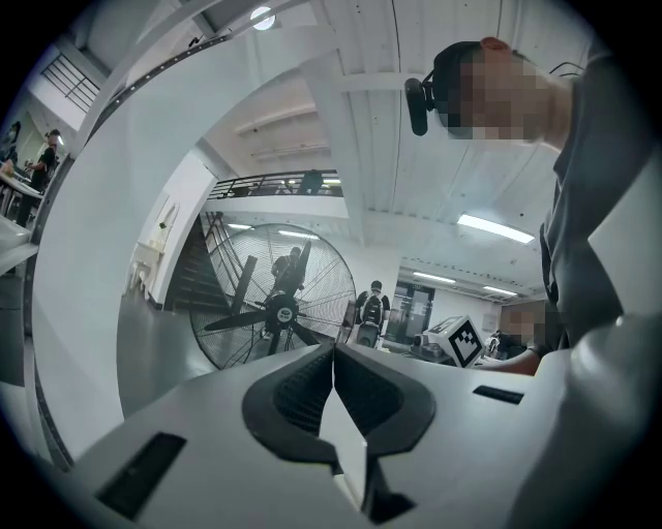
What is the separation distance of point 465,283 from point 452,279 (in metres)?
0.710

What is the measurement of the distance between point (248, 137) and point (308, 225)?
446.8 centimetres

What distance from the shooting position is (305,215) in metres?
3.025

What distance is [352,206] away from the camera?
238.2 centimetres

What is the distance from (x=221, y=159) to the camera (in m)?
4.277

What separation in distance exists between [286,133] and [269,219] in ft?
10.290

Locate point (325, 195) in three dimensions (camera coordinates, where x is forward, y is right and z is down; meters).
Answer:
(2.895, -0.108, -1.329)

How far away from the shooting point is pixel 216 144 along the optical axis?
3.781 metres

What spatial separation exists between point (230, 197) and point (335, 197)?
125.50 inches

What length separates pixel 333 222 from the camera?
308.1 centimetres

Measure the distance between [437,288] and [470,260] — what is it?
180.1cm

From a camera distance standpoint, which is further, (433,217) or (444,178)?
(433,217)

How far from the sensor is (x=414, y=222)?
257.9 cm

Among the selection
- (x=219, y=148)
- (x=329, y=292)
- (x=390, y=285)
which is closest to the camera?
(x=329, y=292)

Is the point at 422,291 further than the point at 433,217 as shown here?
Yes

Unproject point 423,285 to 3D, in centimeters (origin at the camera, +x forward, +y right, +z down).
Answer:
(467.4, 305.3, 72.6)

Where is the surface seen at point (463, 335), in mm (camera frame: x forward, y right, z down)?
(168, 186, 101)

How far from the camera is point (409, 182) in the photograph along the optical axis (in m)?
1.817

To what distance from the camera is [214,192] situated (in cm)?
418.2

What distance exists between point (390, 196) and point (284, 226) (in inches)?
81.98

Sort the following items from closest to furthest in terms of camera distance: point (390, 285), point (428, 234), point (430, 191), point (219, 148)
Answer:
point (430, 191), point (428, 234), point (390, 285), point (219, 148)

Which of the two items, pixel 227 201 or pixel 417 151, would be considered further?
pixel 227 201

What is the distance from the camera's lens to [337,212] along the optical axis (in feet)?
9.082
